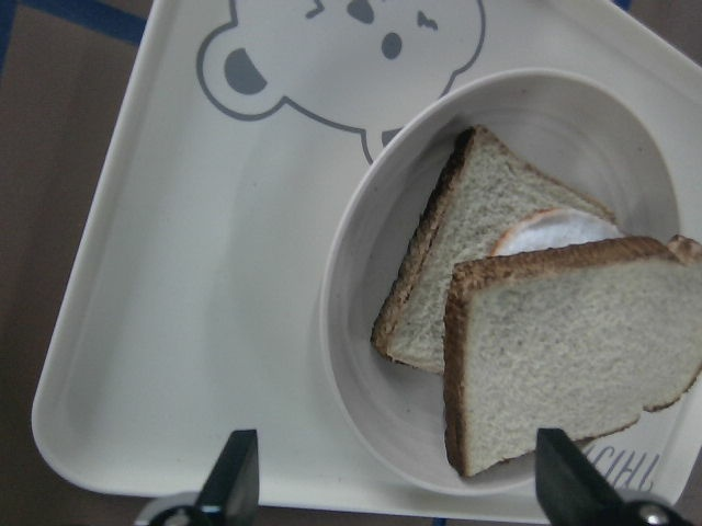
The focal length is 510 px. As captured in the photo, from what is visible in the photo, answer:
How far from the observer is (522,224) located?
23.7 centimetres

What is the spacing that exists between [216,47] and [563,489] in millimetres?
195

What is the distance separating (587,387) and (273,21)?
0.691ft

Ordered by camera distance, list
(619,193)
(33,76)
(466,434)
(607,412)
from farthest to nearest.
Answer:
1. (619,193)
2. (607,412)
3. (466,434)
4. (33,76)

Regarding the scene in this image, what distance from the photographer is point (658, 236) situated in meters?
0.270

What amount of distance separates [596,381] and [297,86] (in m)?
0.189

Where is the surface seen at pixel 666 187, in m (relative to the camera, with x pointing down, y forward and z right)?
(-0.038, 0.261, 0.160)

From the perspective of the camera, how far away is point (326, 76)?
0.218m

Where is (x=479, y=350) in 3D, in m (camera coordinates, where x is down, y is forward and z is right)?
(0.036, 0.208, 0.051)

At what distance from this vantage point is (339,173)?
0.747ft

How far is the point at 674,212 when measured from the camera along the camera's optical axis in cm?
26.5

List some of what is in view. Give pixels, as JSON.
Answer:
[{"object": "plate", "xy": [362, 296]}]

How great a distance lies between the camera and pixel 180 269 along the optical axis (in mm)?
210

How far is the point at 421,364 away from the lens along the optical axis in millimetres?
240

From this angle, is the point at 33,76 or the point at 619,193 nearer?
the point at 33,76

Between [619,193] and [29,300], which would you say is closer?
[29,300]

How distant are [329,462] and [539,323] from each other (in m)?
0.121

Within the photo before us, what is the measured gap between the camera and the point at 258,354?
22.9 cm
